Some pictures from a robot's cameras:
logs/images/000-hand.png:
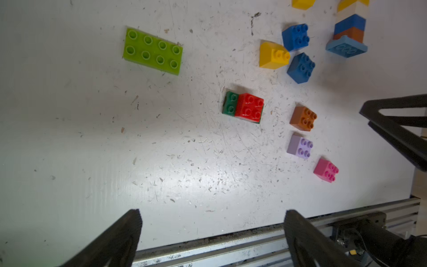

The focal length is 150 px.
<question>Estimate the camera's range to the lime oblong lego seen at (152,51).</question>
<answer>About 6.9 inches from the camera.</answer>
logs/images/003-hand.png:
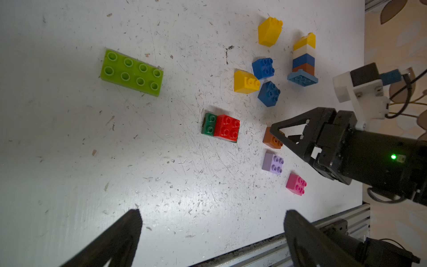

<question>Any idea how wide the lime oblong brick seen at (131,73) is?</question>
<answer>It measures about 1.3 inches.</answer>
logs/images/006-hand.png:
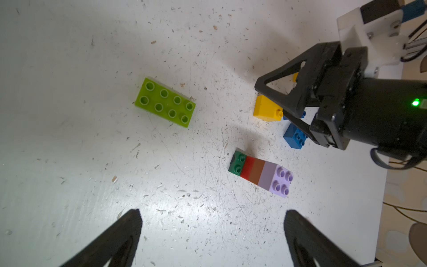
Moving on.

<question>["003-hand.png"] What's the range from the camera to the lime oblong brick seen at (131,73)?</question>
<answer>Around 6.9 inches.</answer>
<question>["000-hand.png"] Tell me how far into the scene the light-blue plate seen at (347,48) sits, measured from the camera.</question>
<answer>The depth is 10.5 inches.</answer>
